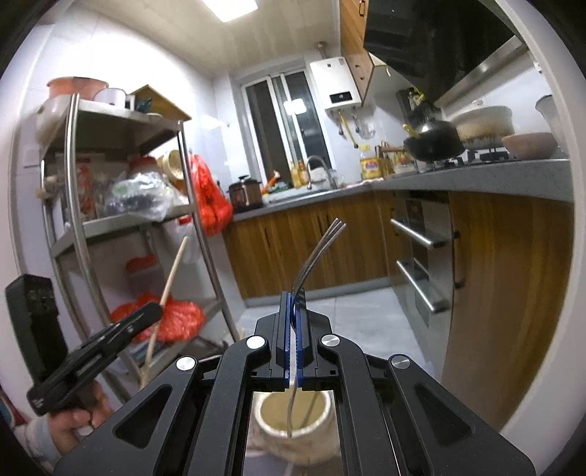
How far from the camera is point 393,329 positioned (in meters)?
1.107

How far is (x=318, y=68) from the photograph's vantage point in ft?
5.371

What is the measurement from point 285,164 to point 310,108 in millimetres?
663

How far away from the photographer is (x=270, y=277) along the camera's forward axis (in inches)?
68.64

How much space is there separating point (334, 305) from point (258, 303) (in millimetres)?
648

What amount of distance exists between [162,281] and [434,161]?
137.0cm

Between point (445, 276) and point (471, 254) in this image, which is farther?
point (445, 276)

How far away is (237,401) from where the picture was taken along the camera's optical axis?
51mm

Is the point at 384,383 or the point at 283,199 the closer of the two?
the point at 384,383

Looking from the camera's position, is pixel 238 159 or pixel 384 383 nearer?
pixel 384 383

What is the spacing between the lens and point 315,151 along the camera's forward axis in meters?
2.114

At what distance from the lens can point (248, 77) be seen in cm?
198.3

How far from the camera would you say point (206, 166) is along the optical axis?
1.461m

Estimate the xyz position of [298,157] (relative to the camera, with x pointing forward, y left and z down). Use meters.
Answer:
(2.167, -0.049, -0.848)

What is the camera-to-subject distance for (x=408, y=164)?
4.895 ft

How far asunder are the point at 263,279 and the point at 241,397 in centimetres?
173.7

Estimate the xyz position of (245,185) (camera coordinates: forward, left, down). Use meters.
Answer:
(1.750, 0.384, -0.456)
